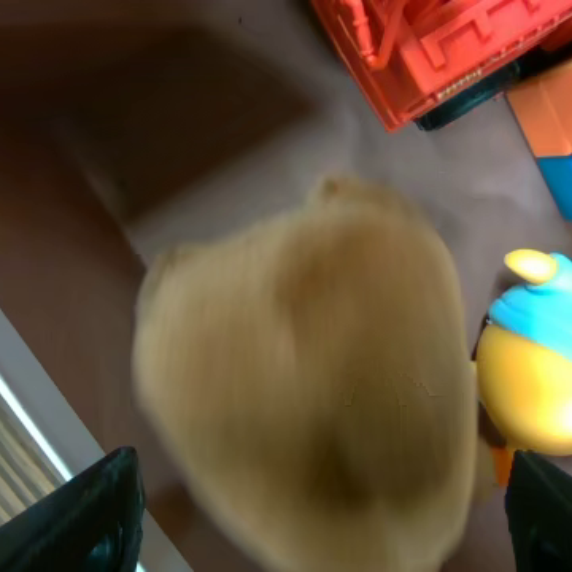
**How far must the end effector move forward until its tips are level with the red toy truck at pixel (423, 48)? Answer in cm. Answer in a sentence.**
Along the gripper's pointing direction, the red toy truck at pixel (423, 48) lies ahead of the fingertips by 3.9 cm.

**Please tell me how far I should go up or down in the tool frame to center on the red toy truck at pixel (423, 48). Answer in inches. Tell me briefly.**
Move 2.8 in up.

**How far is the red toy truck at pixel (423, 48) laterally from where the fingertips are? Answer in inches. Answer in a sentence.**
I need to move sideways to line up with the red toy truck at pixel (423, 48), and the move is 0.7 in to the right.

